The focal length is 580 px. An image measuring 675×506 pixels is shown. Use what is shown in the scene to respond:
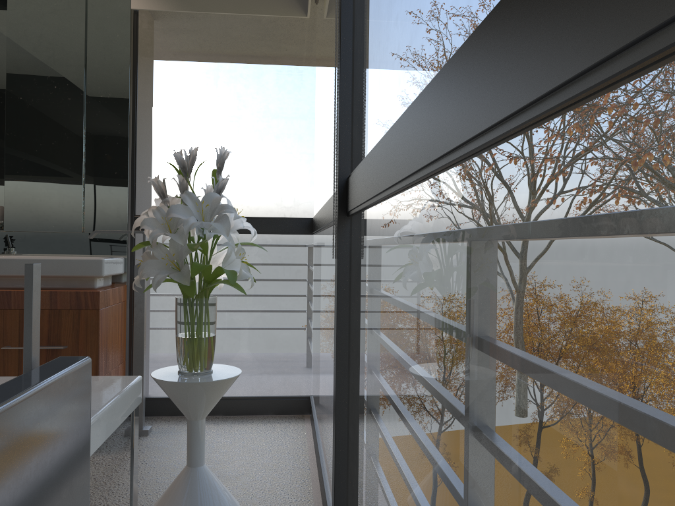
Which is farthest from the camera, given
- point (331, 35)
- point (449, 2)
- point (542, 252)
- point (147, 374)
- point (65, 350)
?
point (542, 252)

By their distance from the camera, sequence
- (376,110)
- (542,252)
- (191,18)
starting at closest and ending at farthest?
(376,110) → (191,18) → (542,252)

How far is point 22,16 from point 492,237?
2685 mm

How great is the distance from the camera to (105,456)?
253 cm

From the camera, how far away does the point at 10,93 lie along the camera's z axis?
3042mm

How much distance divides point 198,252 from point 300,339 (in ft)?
11.4

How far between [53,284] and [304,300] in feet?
9.69

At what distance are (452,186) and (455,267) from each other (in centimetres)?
24

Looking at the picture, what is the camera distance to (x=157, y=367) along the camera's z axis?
308 inches

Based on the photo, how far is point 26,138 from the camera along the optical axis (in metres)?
3.05

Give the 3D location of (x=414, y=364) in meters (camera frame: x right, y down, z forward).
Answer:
(0.35, 0.53, 2.63)

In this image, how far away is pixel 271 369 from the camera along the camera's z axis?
28.3 ft

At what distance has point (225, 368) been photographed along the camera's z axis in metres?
2.09

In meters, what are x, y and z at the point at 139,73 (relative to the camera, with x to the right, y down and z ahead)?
(-2.61, -2.29, 7.71)

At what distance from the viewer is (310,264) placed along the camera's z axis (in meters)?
8.92

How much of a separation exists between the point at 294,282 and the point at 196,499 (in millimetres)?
3683

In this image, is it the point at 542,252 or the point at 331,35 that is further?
the point at 542,252

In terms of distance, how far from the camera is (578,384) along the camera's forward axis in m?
2.85

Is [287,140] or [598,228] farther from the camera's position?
[287,140]

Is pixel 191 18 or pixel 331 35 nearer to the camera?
pixel 331 35

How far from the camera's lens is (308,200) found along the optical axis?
582cm

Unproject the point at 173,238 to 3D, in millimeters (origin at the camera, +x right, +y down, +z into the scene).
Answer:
(-520, -29, 1857)

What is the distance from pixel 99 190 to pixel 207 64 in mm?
2868
